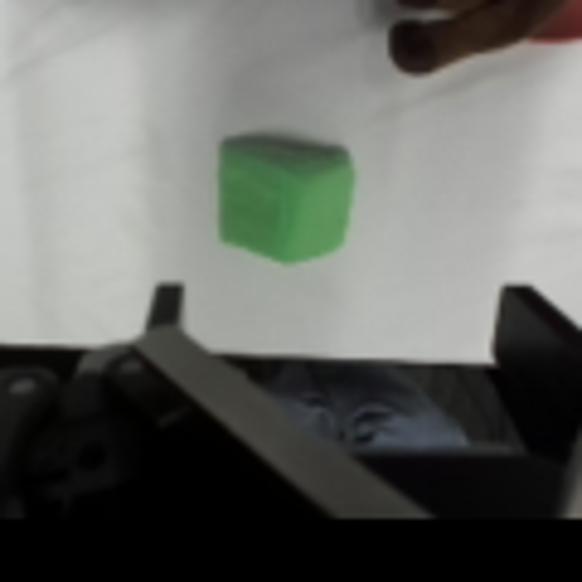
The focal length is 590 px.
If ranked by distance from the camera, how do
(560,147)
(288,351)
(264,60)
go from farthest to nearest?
(288,351) > (560,147) > (264,60)

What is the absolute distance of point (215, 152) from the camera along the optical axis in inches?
17.00

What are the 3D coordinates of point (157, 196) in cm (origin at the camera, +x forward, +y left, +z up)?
(44.5, 10.4, 7.4)

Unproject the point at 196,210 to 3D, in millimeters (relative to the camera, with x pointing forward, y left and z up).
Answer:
(454, 75, 63)

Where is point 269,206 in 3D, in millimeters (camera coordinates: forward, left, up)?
(412, 16, 60)

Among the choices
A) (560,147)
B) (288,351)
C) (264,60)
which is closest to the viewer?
(264,60)

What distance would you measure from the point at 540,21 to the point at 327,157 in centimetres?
15.8

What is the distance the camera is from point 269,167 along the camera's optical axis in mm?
402

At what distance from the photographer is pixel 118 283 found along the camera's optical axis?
480mm

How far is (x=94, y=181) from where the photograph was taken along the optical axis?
43.4 cm

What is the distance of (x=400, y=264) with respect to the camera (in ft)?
1.617

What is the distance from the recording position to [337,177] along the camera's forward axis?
42.5 cm

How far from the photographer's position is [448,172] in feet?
1.497

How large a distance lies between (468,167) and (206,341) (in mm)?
257

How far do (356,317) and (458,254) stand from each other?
0.098m

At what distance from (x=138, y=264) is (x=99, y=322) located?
0.221 ft

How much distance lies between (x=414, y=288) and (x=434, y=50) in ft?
0.741

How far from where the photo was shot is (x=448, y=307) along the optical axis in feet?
1.698

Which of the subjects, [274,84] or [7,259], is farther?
[7,259]

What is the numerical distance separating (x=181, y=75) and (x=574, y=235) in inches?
13.10

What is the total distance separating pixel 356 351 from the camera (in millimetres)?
531

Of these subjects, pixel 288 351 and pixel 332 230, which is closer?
pixel 332 230

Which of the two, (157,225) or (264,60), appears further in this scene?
(157,225)
